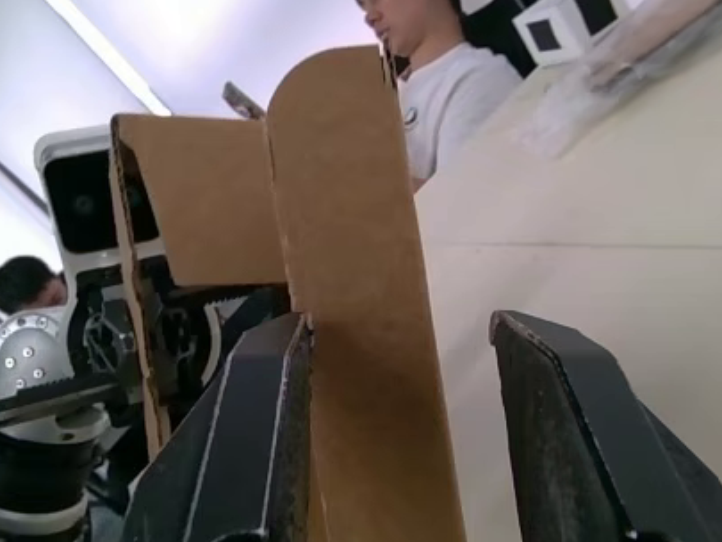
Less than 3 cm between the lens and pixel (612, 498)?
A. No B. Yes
A
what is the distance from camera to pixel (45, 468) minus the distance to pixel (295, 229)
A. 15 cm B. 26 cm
B
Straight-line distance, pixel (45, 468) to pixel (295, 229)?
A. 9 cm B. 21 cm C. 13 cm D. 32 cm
D
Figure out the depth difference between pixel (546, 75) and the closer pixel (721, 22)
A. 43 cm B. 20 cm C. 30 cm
C
